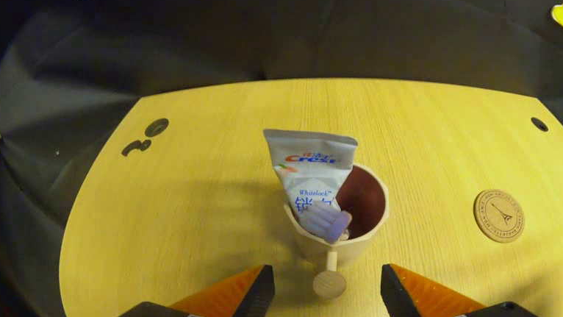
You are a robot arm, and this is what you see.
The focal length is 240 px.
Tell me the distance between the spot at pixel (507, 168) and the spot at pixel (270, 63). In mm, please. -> My estimate is 458 mm.
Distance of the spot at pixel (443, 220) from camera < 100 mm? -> No
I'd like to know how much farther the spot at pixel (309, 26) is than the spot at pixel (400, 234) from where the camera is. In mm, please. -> by 102 mm
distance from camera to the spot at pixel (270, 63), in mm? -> Somewhere near 403 mm.
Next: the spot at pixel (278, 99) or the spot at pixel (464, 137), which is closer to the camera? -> It looks like the spot at pixel (464, 137) is nearer.
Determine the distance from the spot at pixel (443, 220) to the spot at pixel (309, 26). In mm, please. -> It comes to 372 mm.
